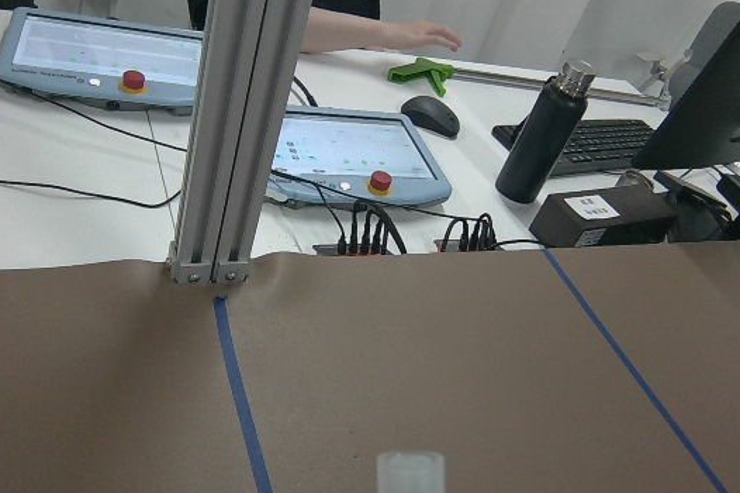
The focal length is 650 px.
longest dimension the black bottle
A: 37.5 centimeters B: 13.8 centimeters C: 22.8 centimeters D: 8.4 centimeters

C

Tell me if the black bottle is wider than 14 centimeters.
A: Yes B: No

B

How far into the scene is the black bottle, counting from the camera?
A: 143.5 centimeters B: 94.4 centimeters C: 218.3 centimeters

B

